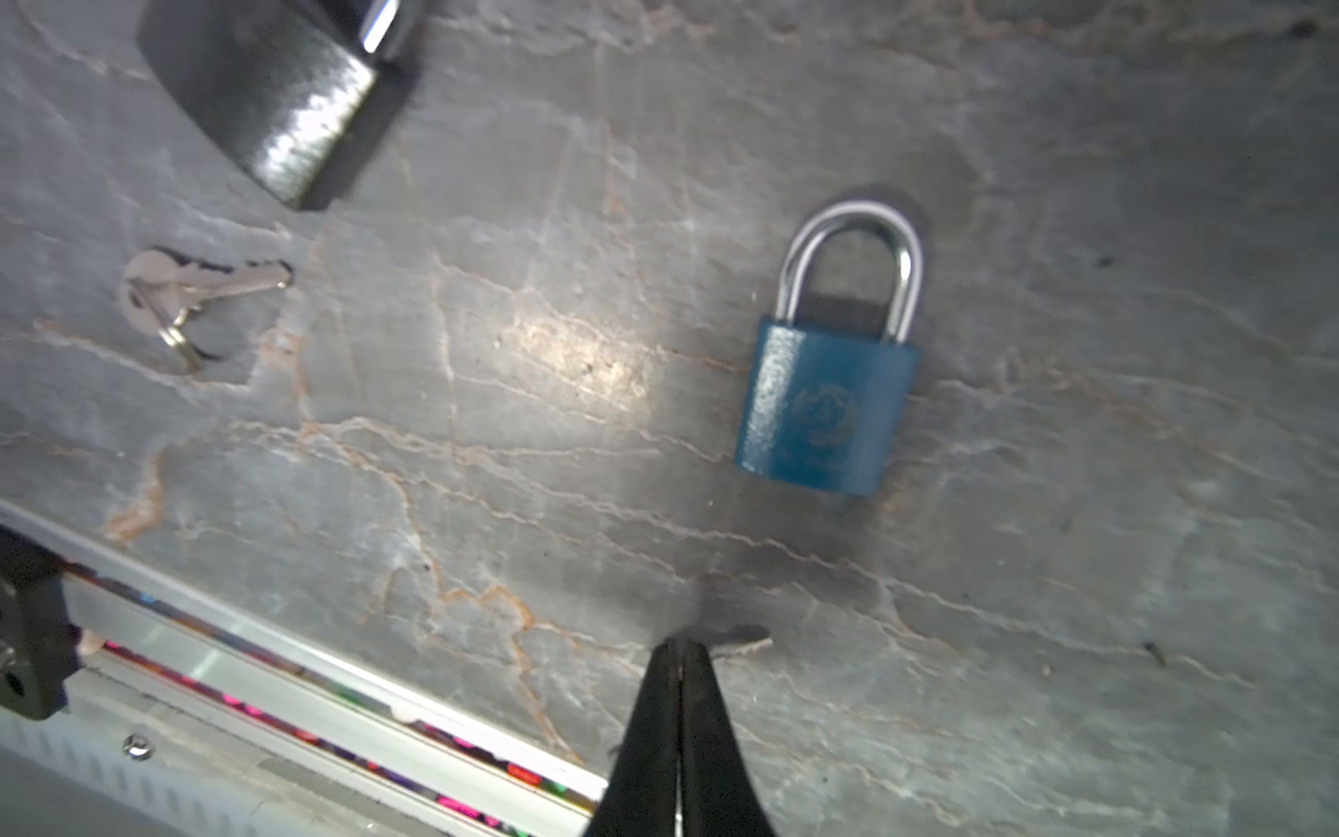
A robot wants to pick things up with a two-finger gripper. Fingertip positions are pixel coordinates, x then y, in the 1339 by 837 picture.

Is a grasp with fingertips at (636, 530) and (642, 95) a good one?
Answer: No

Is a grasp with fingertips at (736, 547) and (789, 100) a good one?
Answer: Yes

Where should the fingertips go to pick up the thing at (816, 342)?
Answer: [[686, 345], [968, 402]]

